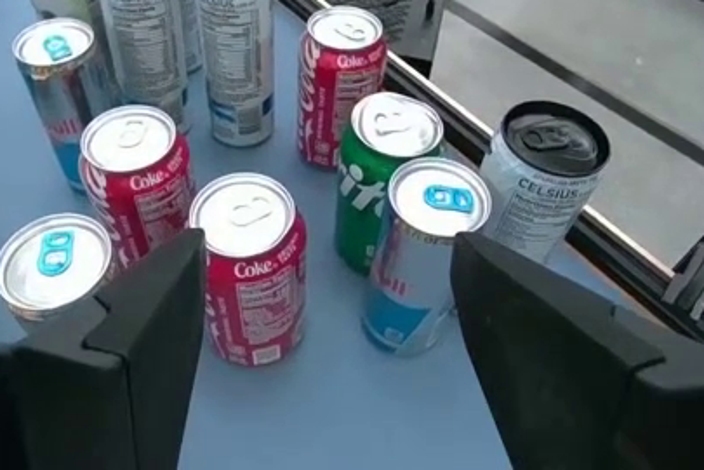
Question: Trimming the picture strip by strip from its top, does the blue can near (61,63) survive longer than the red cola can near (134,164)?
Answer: No

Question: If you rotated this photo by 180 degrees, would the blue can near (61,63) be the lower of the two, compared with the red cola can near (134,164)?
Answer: Yes

